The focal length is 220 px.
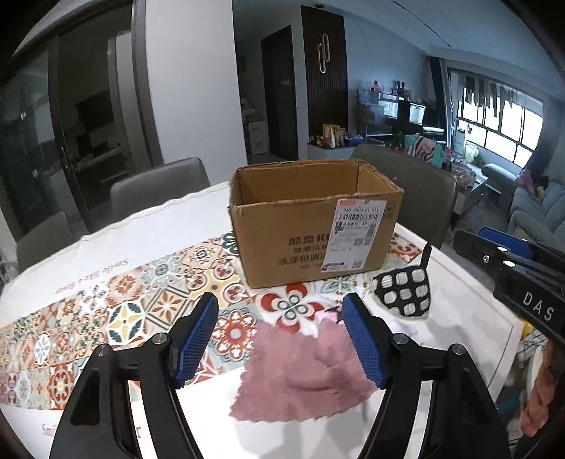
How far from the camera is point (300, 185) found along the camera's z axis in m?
0.39

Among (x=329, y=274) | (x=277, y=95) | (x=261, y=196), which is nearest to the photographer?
(x=329, y=274)

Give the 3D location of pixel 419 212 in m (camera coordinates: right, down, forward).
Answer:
(0.351, -0.069, 0.461)

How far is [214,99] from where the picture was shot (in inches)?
45.68

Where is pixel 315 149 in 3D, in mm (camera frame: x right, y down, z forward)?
(420, -1085, 2404)

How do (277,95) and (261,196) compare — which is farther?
(277,95)

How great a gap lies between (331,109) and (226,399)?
116.42 inches

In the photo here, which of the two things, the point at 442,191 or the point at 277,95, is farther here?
the point at 277,95

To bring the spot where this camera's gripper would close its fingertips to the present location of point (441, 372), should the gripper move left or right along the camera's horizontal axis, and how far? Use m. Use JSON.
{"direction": "right", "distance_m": 0.062}

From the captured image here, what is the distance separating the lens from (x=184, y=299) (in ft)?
1.07

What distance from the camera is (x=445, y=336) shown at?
227 mm

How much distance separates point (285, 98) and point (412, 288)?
3.20 metres

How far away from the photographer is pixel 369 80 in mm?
2326

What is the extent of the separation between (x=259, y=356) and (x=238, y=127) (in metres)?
1.47

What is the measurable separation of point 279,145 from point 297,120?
2.539 ft

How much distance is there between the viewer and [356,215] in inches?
10.57

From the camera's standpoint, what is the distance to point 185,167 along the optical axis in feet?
2.14

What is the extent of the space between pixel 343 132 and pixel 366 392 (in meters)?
2.69

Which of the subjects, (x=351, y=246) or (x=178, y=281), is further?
(x=178, y=281)

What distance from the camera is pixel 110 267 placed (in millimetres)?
395

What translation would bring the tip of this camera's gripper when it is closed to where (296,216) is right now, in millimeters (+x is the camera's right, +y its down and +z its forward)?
(20, -63, 128)

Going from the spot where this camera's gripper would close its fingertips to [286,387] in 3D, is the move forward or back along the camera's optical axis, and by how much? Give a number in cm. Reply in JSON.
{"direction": "forward", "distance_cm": 7.4}

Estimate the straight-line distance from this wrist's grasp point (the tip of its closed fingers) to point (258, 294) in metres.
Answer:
0.21

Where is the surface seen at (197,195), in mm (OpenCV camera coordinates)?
(-259, -142, 641)

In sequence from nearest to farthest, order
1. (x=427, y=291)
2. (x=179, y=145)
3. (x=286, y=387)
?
1. (x=286, y=387)
2. (x=427, y=291)
3. (x=179, y=145)

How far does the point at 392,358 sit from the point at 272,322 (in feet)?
0.79

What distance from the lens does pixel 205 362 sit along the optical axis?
0.784 ft
